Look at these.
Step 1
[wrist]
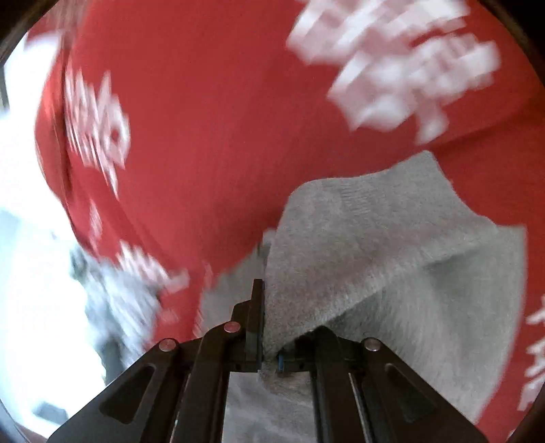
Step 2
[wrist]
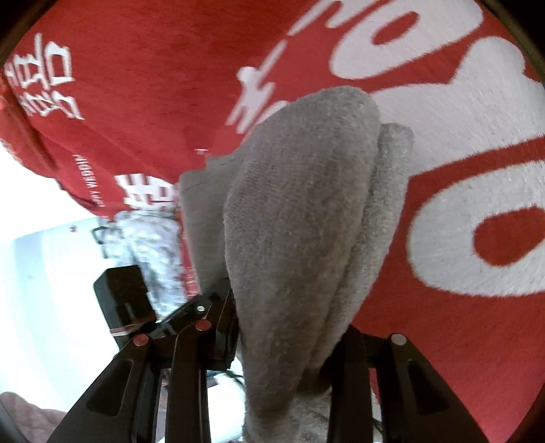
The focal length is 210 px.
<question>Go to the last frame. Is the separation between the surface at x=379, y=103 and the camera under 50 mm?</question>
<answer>nope</answer>
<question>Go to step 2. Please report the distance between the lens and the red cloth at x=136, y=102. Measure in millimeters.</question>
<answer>229 mm</answer>
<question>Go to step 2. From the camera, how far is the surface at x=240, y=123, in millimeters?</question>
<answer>270 mm</answer>
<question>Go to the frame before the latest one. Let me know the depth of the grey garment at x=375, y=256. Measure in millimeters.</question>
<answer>96 mm</answer>
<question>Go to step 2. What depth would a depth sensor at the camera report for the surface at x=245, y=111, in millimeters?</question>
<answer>253 mm</answer>
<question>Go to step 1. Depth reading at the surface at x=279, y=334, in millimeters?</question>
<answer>75 mm</answer>
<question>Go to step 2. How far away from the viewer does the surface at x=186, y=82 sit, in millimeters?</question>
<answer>214 mm</answer>
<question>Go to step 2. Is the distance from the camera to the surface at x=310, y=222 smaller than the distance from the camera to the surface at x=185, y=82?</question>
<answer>yep</answer>
